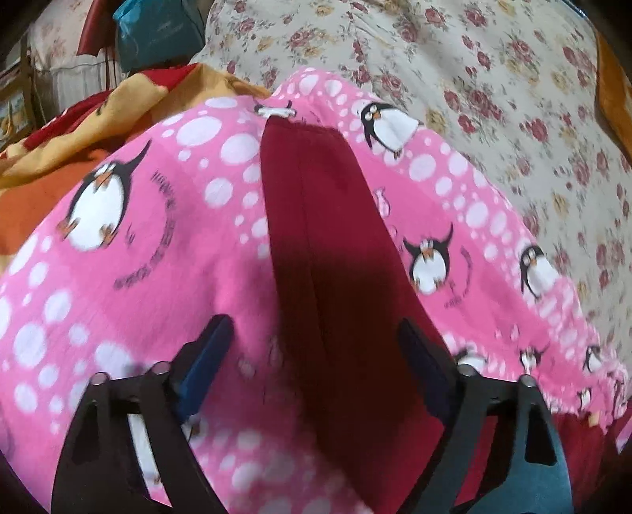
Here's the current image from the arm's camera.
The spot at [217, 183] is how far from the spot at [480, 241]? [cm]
19.5 centimetres.
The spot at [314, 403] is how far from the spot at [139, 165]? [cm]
16.0 centimetres.
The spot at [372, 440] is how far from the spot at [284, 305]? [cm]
9.9 centimetres.
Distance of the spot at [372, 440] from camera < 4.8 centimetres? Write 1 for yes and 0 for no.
0
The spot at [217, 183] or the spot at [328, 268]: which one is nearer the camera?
The spot at [217, 183].
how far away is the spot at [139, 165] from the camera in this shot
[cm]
8.8 centimetres.
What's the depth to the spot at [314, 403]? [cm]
12.8 centimetres.
